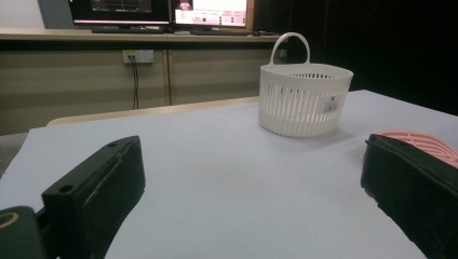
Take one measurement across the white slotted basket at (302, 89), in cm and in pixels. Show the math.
True size ≈ 14.2 cm
Opposite edges: (260, 75), (344, 101)
Size in pixels = √((344 - 260)² + (101 - 75)²) = 88 px
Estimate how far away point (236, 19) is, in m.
1.846
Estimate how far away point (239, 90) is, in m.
1.759
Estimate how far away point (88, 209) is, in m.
0.059
